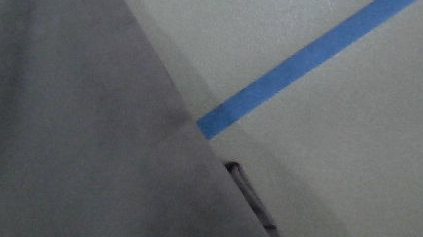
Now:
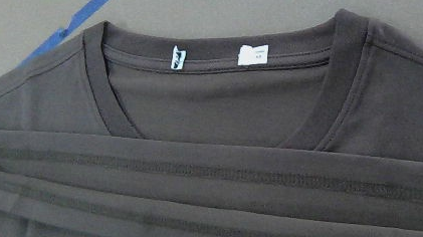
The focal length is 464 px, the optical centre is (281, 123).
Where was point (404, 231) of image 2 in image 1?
out of view
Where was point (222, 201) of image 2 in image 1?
out of view
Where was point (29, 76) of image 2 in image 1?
out of view
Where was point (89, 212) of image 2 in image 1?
out of view
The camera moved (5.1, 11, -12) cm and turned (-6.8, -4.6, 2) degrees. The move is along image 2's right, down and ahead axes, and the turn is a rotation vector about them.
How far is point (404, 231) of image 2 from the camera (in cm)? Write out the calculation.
Match in image 1: out of view, so can't triangulate
Depth by eye ≈ 24.3 cm
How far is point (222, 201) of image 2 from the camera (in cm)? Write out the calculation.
Match in image 1: out of view, so can't triangulate
Depth by eye ≈ 28.0 cm
